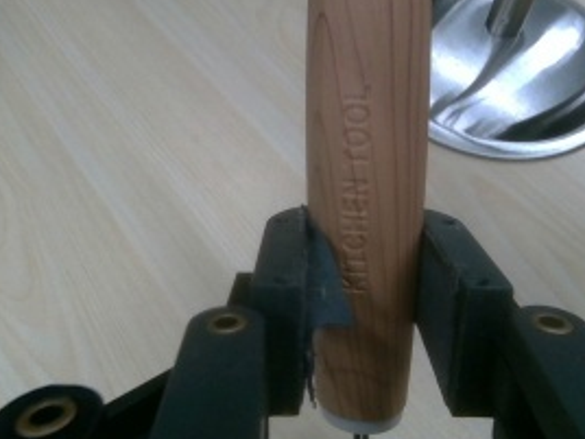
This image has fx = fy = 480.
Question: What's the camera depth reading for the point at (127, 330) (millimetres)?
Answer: 197

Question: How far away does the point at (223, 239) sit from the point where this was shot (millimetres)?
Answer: 214

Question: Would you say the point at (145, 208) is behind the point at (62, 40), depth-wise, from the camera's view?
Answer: No.

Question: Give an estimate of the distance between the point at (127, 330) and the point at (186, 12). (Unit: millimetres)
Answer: 190

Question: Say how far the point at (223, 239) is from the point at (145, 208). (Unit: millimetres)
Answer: 41

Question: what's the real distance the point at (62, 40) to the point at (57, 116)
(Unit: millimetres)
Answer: 58

